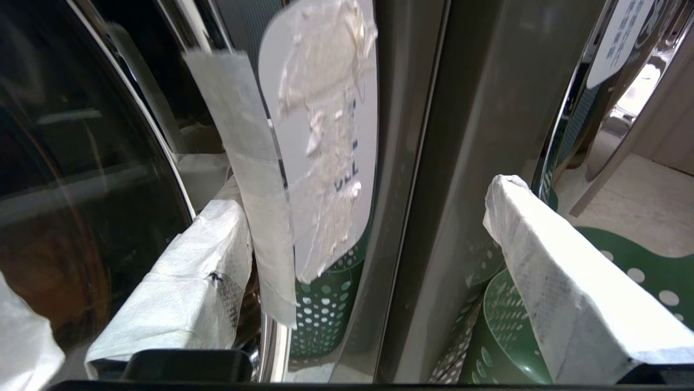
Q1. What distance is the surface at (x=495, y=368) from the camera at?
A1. 0.317 m.

